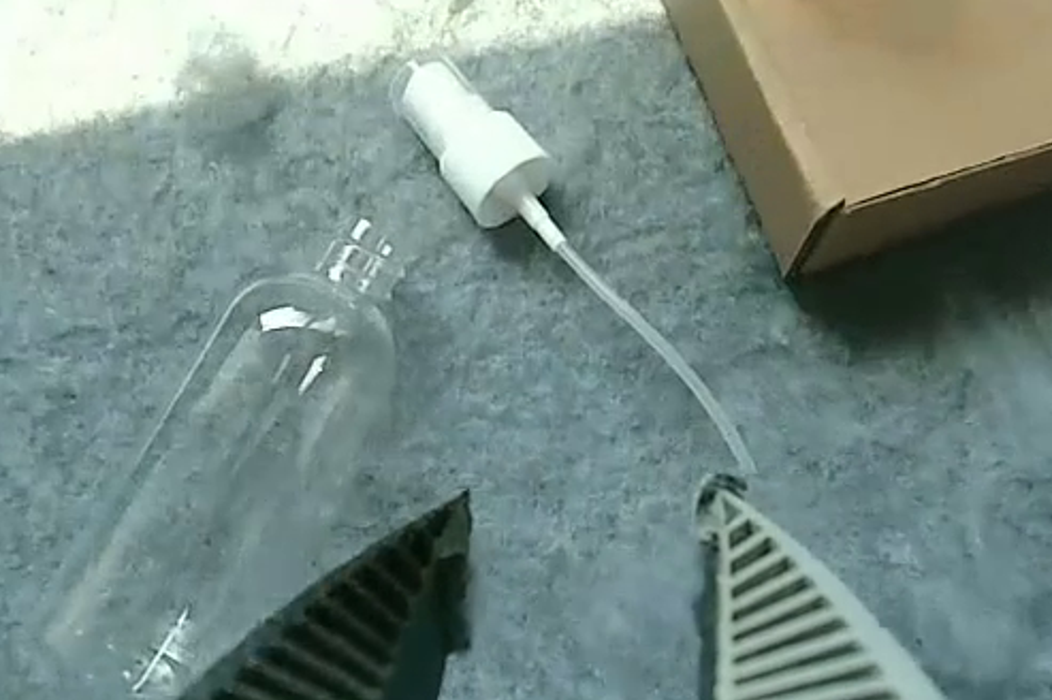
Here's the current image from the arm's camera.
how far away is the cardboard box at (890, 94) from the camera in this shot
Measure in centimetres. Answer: 23.1 centimetres, roughly.
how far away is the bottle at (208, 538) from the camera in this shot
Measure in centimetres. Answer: 23.0 centimetres, roughly.
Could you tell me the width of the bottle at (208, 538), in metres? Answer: Probably around 0.050 metres.
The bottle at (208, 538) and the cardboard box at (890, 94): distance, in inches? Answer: 7.6 inches
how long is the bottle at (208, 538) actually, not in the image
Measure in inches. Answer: It's 4.8 inches long.
